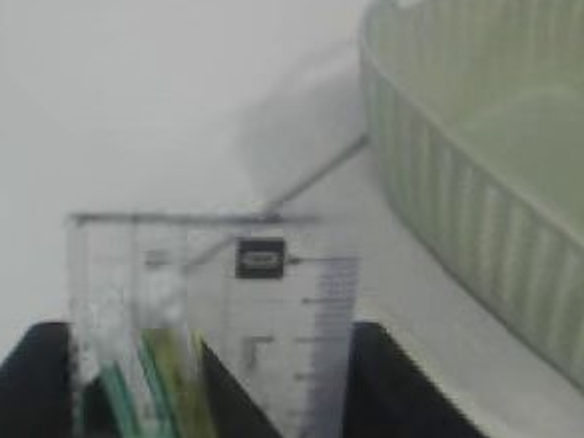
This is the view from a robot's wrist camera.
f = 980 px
Tell me the distance from the viewpoint to the spot at <270, 82>. Give it in m. A rough figure will do. Digits only.
0.50

Under 0.2 m from the camera, the spot at <477, 253>? Yes or no?
no

How much distance lies between the spot at <270, 82> and the spot at <178, 297>, point to point, in m? A rough figure will do. Digits only.
0.39

